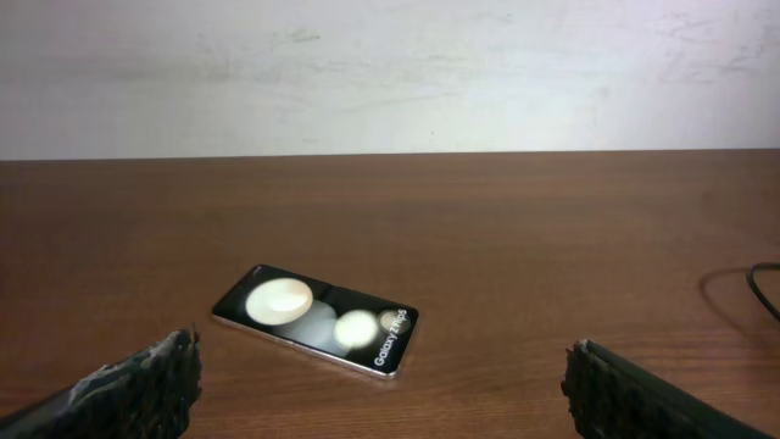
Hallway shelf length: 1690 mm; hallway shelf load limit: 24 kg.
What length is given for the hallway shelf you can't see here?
1690 mm
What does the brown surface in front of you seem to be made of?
It seems to be made of wood or a wood-look laminate.
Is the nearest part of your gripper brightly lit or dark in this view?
The gripper's fingers look mostly dark, with little detail showing on them.
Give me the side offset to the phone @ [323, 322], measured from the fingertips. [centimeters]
left 5.4
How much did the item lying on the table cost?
I can't tell from a photo.
